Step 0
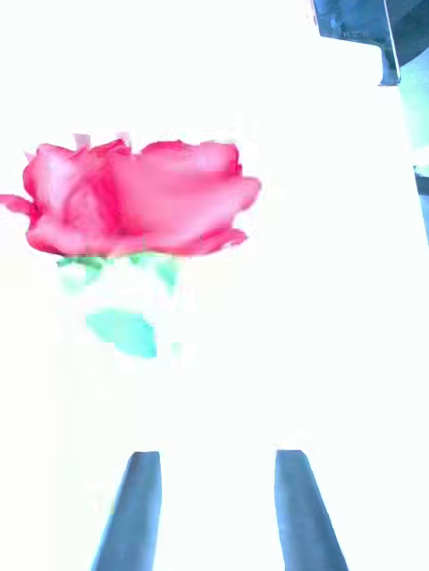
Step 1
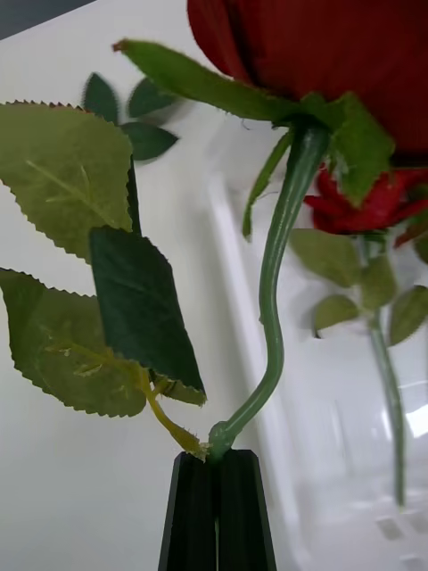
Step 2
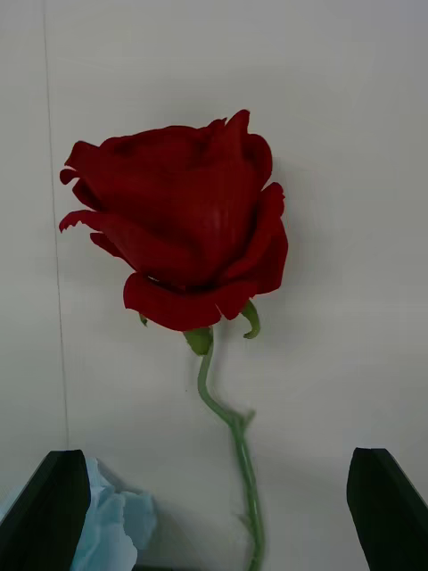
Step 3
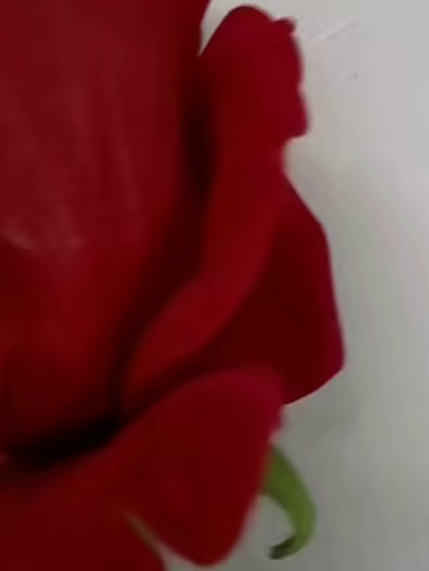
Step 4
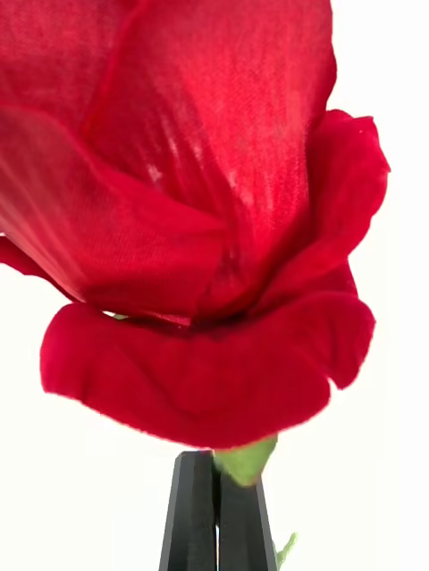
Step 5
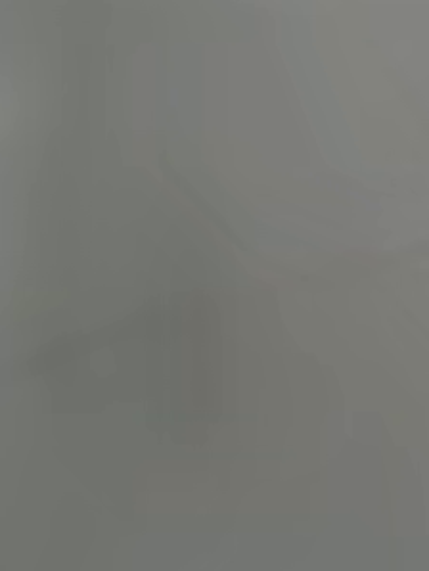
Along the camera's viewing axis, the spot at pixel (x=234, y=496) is 36.6 centimeters out.
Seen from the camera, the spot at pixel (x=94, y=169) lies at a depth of 47.4 centimeters.
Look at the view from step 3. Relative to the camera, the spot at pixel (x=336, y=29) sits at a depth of 10.3 centimeters.
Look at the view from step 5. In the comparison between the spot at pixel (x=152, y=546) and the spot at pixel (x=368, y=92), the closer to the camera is the spot at pixel (x=152, y=546).
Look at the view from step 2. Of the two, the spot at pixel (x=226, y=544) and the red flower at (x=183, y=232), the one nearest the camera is the red flower at (x=183, y=232).
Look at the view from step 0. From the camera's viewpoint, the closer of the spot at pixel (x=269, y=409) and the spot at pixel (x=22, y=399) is the spot at pixel (x=22, y=399).
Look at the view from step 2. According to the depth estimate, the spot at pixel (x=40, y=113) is 17.9 centimeters from the camera.
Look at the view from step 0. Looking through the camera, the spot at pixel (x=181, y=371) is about 26.5 centimeters away.
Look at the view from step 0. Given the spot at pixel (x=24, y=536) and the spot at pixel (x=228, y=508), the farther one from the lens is the spot at pixel (x=228, y=508).
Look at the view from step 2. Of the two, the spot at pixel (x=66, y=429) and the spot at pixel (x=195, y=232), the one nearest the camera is the spot at pixel (x=195, y=232).
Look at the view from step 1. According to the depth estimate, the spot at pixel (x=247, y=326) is 28.5 centimeters from the camera.
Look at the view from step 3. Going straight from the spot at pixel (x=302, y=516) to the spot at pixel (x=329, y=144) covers 5.9 centimeters.
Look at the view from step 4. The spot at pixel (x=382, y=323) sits 16.1 centimeters from the camera.
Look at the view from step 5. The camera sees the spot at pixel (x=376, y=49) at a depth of 44.2 centimeters.
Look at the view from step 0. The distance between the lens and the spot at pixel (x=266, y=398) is 28.5 centimeters.
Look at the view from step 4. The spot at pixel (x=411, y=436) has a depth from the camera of 16.7 centimeters.
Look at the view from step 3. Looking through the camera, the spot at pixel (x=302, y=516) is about 9.9 centimeters away.
